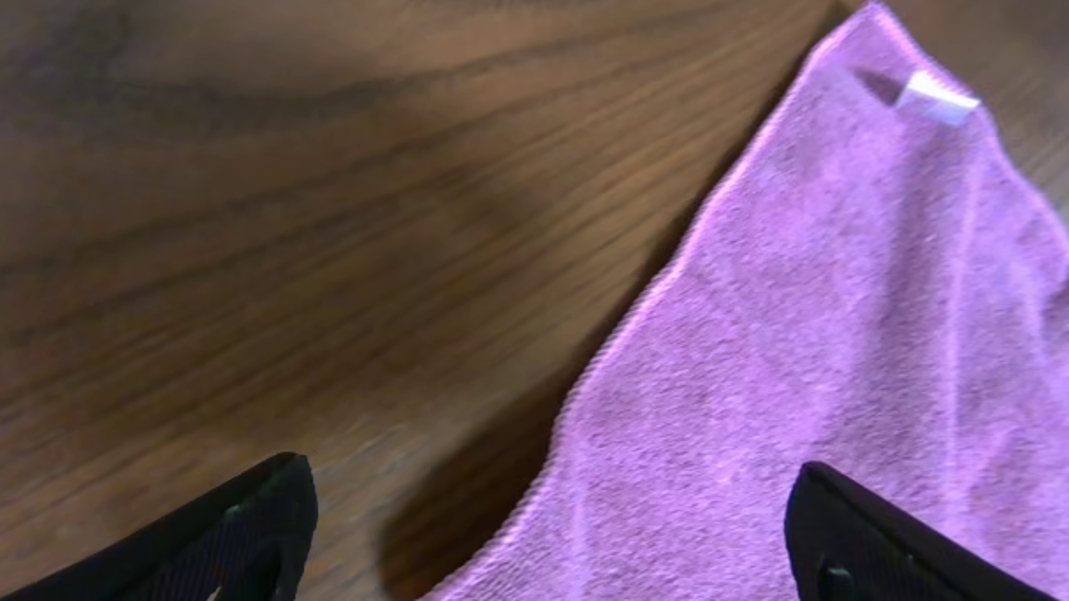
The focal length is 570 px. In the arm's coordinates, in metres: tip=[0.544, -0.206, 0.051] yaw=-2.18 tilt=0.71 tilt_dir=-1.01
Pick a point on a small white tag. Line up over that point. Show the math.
Small white tag: at (927, 99)
Spot straight below the gripper: (474, 455)
Gap right in the image ≈ 0.157 m
Gap up in the image ≈ 0.121 m
Image right, in the arm's axes = (cos(yaw), sin(yaw)) = (cos(-2.18), sin(-2.18)) = (-0.572, -0.820)
Image up, in the arm's axes = (-sin(yaw), cos(yaw)) = (0.820, -0.572)
Move = gap right × image right + gap up × image up = 0.157 × (-0.572, -0.820) + 0.121 × (0.820, -0.572) = (0.009, -0.198) m
Goal = tip + move = (0.544, -0.206) + (0.009, -0.198) = (0.553, -0.404) m
Length of the move = √(0.009² + (-0.198)²) = 0.198 m
Lined up before moving (within 0.02 m)? 0.198 ≥ 0.02, so no
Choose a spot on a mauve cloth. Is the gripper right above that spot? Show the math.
Mauve cloth: at (862, 331)
Spot straight below the gripper: (474, 455)
Gap right in the image ≈ 0.126 m
Gap up in the image ≈ 0.037 m
Image right, in the arm's axes = (cos(yaw), sin(yaw)) = (cos(-2.18), sin(-2.18)) = (-0.572, -0.820)
Image up, in the arm's axes = (-sin(yaw), cos(yaw)) = (0.820, -0.572)
Move = gap right × image right + gap up × image up = 0.126 × (-0.572, -0.820) + 0.037 × (0.820, -0.572) = (-0.042, -0.124) m
Goal = tip + move = (0.544, -0.206) + (-0.042, -0.124) = (0.502, -0.330) m
Length of the move = √((-0.042)² + (-0.124)²) = 0.131 m
Lined up (within 0.02 m)? 0.131 ≥ 0.02, so no
